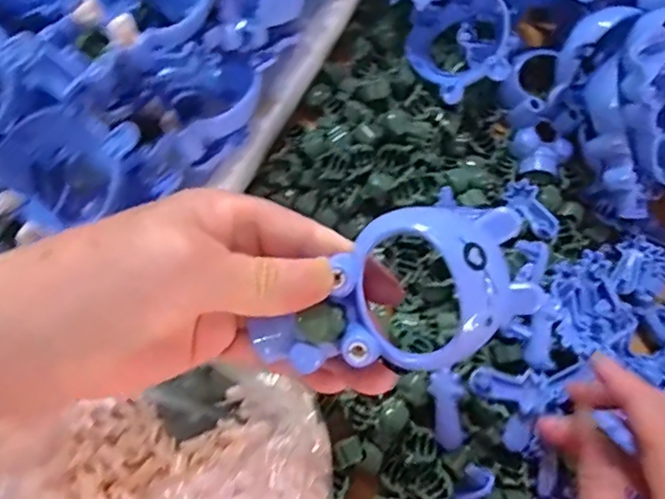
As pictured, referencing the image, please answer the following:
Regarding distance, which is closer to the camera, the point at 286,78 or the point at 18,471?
the point at 18,471

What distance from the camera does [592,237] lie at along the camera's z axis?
0.35 metres

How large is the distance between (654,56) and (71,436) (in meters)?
0.34

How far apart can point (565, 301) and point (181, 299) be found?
0.22 m

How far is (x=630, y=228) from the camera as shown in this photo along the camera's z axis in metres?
0.35

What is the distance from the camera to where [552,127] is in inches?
14.34

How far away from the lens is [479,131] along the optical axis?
0.36 metres

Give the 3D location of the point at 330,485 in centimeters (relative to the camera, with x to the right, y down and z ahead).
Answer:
(-0.1, 11.9, 28.8)

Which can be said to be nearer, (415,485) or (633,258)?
(415,485)

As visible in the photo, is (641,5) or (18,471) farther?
(641,5)

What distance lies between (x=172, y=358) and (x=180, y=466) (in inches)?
3.67

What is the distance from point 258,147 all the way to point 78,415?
0.556ft

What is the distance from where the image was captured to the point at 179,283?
185 mm

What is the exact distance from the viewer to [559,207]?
35.1cm

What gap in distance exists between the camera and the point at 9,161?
0.28 metres

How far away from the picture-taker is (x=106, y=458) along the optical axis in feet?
0.91

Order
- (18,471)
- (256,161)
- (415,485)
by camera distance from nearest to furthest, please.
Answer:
1. (18,471)
2. (415,485)
3. (256,161)

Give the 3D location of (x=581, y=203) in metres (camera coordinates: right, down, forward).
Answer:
(0.157, -0.029, 0.361)

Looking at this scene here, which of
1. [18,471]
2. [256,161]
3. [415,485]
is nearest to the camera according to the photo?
[18,471]

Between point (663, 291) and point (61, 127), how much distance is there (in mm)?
350

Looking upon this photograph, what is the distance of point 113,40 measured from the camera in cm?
25.3

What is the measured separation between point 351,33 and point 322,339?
250mm

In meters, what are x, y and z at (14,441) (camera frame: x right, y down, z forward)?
(-0.147, 0.089, 0.264)
